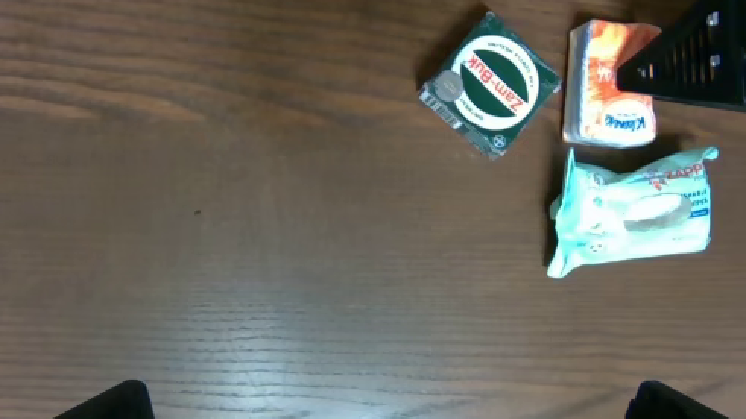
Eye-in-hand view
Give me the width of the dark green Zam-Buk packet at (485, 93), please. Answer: 0.061 m
